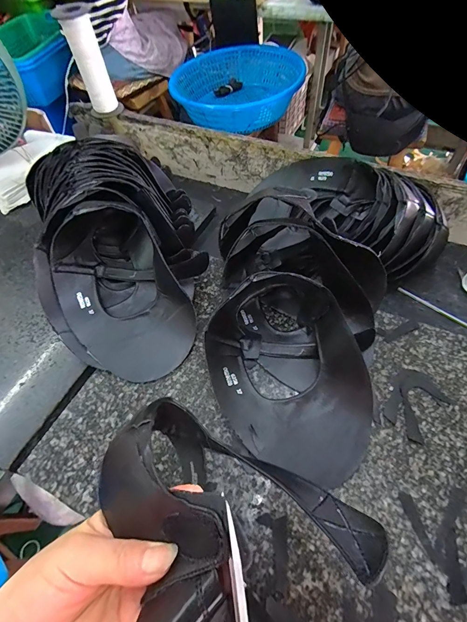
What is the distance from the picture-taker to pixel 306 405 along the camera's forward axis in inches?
13.56

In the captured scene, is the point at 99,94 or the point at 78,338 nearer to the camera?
the point at 78,338

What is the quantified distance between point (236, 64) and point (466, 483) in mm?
1798

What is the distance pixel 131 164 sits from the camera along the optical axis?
0.439 m

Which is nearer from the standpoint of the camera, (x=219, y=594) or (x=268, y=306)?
(x=219, y=594)

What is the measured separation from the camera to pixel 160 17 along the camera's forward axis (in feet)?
5.080

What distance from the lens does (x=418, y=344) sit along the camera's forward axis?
1.273ft

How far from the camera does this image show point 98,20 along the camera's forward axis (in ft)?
4.083

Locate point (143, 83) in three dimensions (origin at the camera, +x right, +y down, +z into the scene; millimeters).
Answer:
(-408, -1036, 1457)

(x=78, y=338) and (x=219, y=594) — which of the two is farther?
(x=78, y=338)

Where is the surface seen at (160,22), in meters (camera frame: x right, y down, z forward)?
(-0.350, -1.389, 1.538)

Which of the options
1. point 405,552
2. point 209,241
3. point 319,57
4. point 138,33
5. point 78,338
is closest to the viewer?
point 405,552

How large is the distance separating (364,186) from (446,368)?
0.272m

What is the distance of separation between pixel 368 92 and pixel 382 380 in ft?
3.644

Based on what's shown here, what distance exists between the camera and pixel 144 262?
427mm

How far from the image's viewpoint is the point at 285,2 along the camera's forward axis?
4.438 ft

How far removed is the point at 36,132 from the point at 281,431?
73.4cm

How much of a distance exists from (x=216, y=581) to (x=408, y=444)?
253 mm

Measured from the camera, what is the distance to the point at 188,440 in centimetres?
28.4

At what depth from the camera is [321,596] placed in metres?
0.265

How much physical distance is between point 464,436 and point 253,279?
271 millimetres

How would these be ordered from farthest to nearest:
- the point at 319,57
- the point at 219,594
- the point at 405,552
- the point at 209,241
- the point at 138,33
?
the point at 319,57
the point at 138,33
the point at 209,241
the point at 405,552
the point at 219,594

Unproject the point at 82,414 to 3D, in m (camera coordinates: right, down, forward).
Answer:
(-0.173, 0.118, 0.367)
